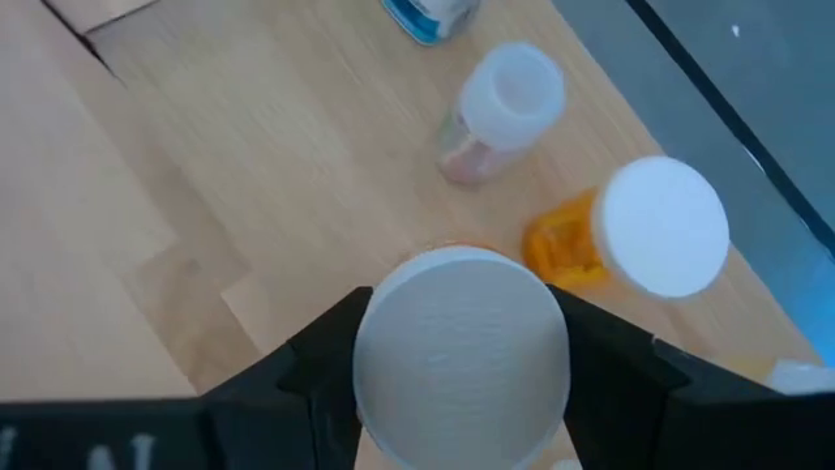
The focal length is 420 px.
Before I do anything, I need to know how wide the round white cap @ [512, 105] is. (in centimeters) approximately 3.1 cm
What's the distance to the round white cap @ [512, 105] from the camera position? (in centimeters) approximately 13.9 cm
